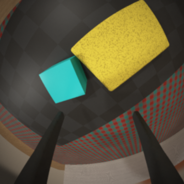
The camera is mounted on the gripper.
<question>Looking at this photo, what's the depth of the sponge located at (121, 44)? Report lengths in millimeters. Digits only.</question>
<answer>76</answer>
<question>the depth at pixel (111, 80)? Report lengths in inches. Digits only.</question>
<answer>3.8</answer>
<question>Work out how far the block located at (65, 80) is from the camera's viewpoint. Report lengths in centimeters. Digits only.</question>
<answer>8.6</answer>
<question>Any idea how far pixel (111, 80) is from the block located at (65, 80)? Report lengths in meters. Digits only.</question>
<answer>0.051</answer>
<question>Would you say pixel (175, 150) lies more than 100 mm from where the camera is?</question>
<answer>yes</answer>
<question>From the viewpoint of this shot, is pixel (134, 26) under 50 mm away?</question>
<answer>no</answer>
